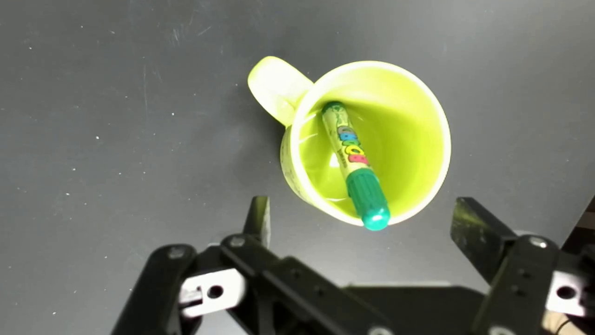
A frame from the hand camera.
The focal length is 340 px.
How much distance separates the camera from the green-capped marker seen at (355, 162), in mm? 191 mm
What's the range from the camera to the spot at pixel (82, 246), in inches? 9.8 in
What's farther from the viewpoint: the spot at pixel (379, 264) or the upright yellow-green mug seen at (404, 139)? The spot at pixel (379, 264)
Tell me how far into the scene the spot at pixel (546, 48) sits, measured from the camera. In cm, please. 29.9 cm
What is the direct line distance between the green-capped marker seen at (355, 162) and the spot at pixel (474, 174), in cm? 15.3 cm
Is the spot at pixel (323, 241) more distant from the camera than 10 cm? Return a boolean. True
